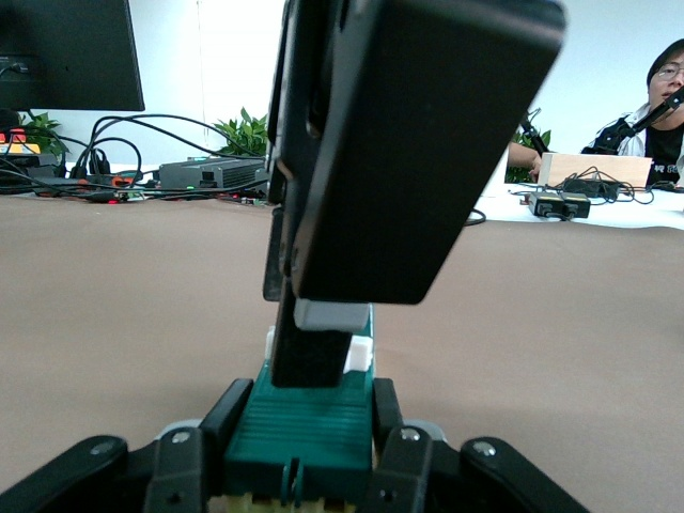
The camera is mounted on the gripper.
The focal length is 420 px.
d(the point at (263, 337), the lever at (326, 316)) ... 14.3 centimeters
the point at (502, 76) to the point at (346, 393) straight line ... 10.7 centimeters
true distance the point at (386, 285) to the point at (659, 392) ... 18.9 centimeters
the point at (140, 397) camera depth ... 19.0 centimeters
